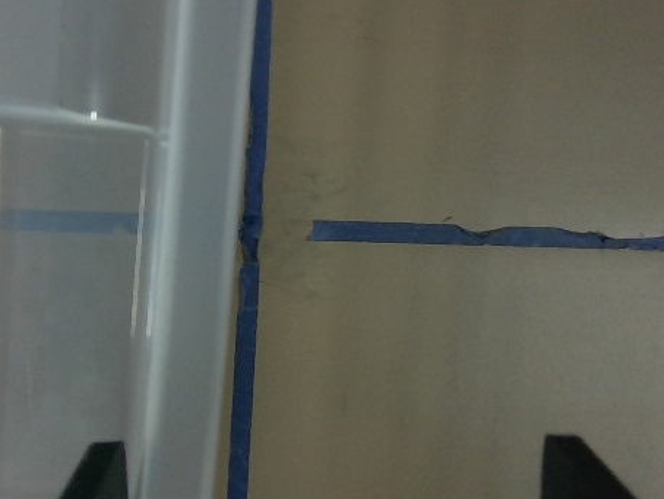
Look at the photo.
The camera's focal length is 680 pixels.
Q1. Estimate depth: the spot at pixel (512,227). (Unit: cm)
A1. roughly 34.3 centimetres

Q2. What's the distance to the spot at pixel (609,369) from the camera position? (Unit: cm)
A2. roughly 36.7 centimetres

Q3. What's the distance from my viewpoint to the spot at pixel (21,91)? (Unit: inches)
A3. roughly 11.4 inches

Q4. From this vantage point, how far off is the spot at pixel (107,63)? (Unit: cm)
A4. roughly 29.4 centimetres

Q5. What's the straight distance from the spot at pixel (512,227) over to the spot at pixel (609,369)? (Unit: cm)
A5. roughly 9.4 centimetres

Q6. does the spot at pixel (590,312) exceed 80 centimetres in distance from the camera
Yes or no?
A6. no

